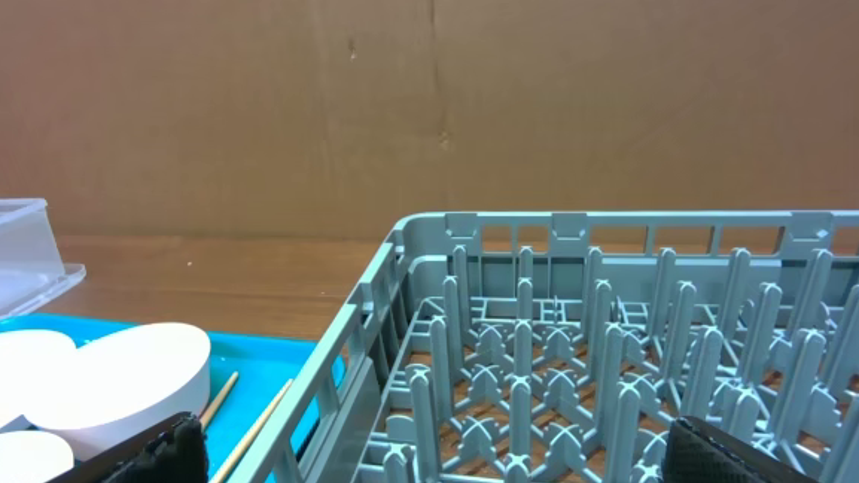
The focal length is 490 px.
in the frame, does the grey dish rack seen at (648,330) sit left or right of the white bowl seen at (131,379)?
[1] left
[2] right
[2] right
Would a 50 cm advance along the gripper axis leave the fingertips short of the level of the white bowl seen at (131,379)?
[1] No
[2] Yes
[1] No
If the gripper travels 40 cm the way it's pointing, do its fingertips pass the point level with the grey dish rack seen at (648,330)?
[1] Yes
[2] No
[1] Yes
